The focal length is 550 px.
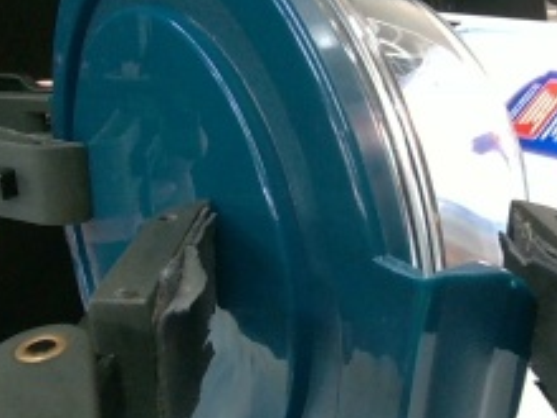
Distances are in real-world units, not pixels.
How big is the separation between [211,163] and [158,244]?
0.88 inches

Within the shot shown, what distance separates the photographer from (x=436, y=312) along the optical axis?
0.066 m

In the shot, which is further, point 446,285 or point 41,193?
point 41,193

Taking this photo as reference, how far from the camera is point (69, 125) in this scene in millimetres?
180

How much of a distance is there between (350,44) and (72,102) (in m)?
0.124

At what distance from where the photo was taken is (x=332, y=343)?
0.263ft

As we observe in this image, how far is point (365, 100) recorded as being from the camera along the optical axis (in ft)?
0.245

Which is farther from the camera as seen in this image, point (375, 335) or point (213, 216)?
point (213, 216)

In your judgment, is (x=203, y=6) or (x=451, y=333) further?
(x=203, y=6)

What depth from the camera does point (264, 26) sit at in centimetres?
8.1

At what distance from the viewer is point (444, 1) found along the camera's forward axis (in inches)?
58.29

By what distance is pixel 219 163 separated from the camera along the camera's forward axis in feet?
0.312

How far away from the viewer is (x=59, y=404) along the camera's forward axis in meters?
0.055

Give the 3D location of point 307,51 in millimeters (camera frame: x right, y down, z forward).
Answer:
(4, -22, 76)

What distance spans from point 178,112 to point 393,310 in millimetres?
58

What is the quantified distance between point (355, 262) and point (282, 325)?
21 millimetres

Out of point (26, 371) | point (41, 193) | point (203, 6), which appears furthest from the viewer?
point (41, 193)

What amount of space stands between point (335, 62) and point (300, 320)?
0.039 m

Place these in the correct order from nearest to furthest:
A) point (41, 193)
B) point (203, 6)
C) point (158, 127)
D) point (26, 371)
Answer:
point (26, 371) → point (203, 6) → point (158, 127) → point (41, 193)

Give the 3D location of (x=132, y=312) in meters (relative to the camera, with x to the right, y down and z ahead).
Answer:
(-0.017, 0.012, 0.065)

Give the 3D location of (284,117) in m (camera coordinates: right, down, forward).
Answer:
(0.001, -0.013, 0.081)

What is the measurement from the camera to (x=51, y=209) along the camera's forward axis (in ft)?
0.548
